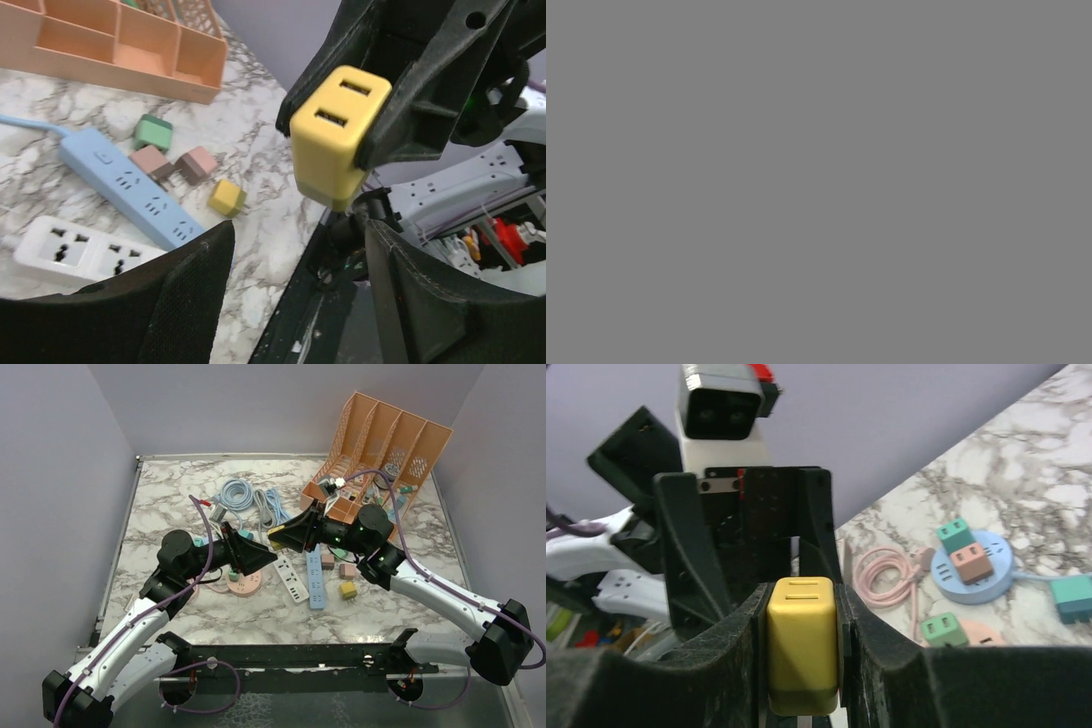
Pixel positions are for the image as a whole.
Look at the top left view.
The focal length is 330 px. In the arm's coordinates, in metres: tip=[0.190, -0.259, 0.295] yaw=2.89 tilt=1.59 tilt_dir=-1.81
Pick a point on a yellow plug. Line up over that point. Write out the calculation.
Yellow plug: pixel (338, 136)
Spot straight below the gripper: (299, 226)
Offset right in the image ≈ -0.024 m (measured parallel to the ground, though from here the point appears right of the landing spot)
Offset up in the image ≈ 0.000 m
Image right, in the arm's axes = (cos(yaw), sin(yaw)) = (cos(2.89), sin(2.89)) = (-0.969, 0.249)
Image up, in the arm's axes = (-sin(yaw), cos(yaw)) = (-0.249, -0.969)
Move = offset right × image right + offset up × image up = -0.024 × (-0.969, 0.249) + 0.000 × (-0.249, -0.969) = (0.023, -0.006) m
Goal = tip + move = (0.190, -0.259) + (0.023, -0.006) = (0.213, -0.265) m
Distance to move = √(0.023² + (-0.006)²) = 0.024 m
Lined up before moving (within 0.02 m)? 0.024 ≥ 0.02, so no
